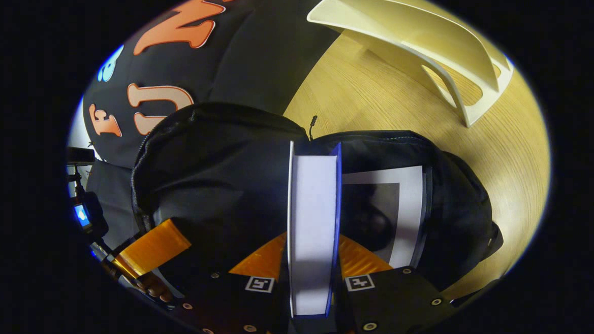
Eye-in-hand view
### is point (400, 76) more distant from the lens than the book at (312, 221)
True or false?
true

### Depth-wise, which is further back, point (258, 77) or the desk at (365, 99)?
point (258, 77)

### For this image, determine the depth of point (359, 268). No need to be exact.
8 centimeters

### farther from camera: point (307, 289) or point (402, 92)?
point (402, 92)

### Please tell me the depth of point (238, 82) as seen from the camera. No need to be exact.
46 centimeters

